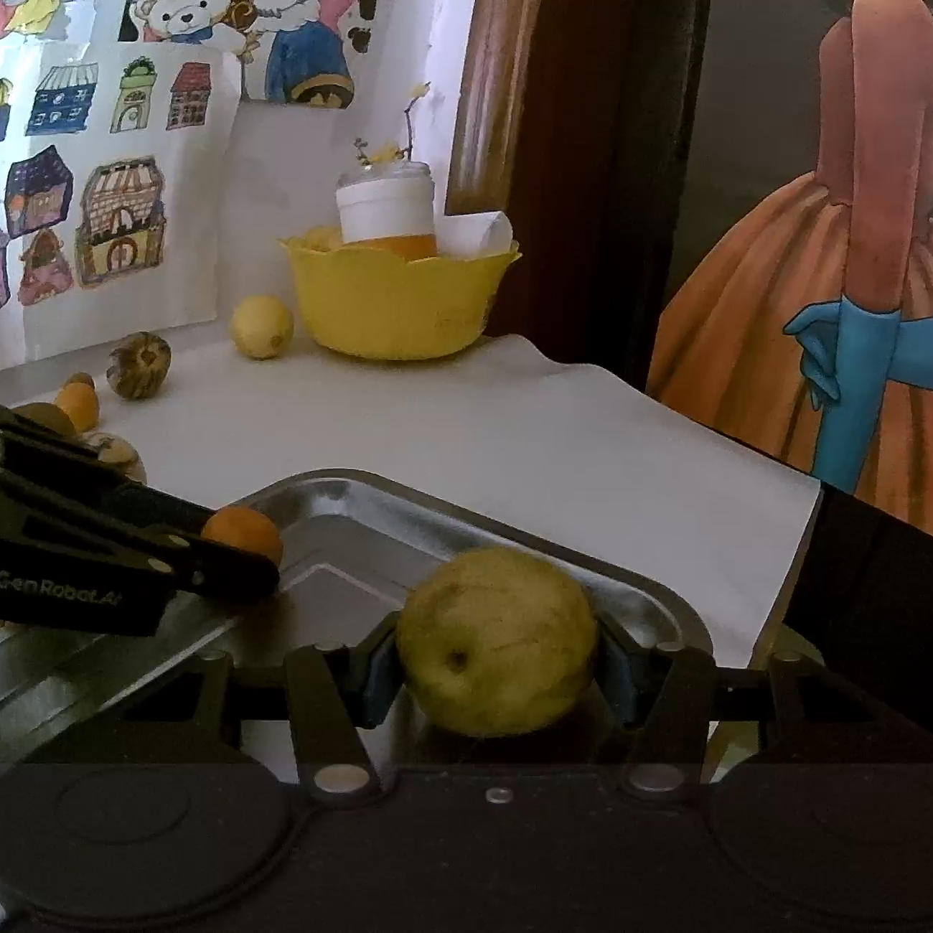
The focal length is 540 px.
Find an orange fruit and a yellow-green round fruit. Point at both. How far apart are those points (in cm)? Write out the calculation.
Orange fruit: at (236, 526), depth ≈ 17.9 cm
Yellow-green round fruit: at (499, 633), depth ≈ 10.7 cm
Difference in the image plane ≈ 9.7 cm
Depth difference = 17.9 − 10.7 = 7.2 cm
Total distance = √(difference in the image plane² + depth difference²) = √(9.7² + 7.2²) = 12.1 cm
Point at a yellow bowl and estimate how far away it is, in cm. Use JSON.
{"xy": [368, 303], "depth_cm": 37.5}
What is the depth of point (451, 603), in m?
0.112
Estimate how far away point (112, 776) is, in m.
0.046
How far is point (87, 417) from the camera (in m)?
0.275
